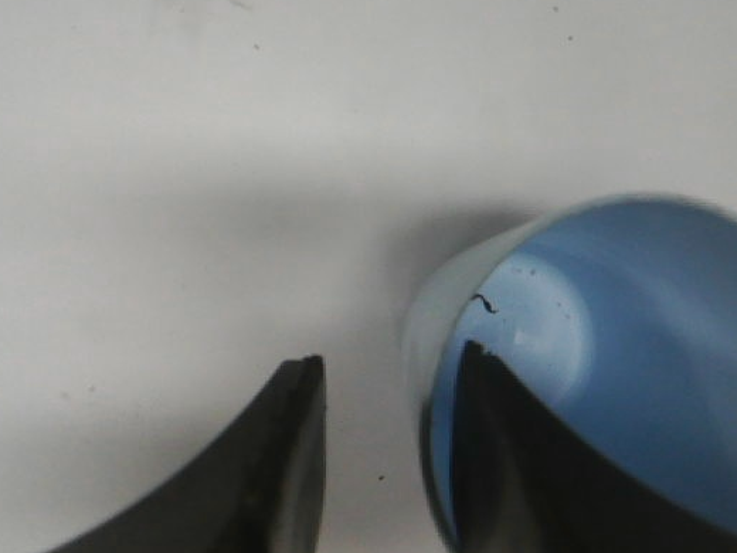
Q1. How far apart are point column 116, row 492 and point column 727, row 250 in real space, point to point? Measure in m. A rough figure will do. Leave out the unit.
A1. 0.16

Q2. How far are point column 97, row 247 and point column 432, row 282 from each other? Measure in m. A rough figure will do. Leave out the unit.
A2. 0.09

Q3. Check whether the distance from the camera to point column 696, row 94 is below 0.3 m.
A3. yes

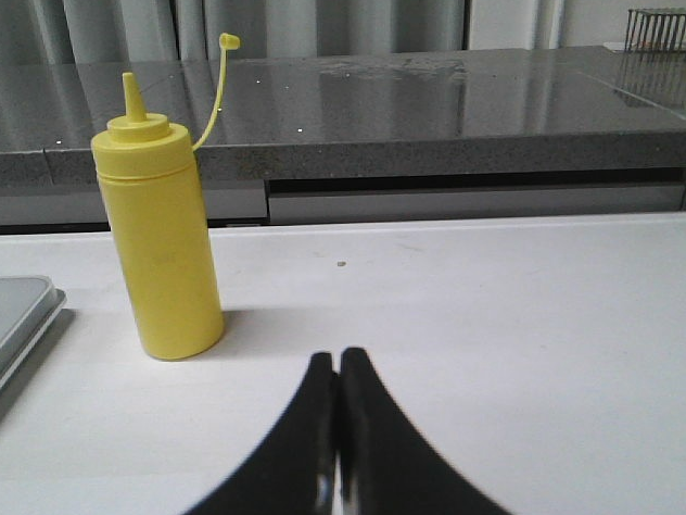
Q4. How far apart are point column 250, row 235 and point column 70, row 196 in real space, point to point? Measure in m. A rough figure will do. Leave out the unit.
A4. 0.21

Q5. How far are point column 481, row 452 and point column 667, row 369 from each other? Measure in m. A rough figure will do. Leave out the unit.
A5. 0.16

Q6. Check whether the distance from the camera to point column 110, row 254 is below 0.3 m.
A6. no

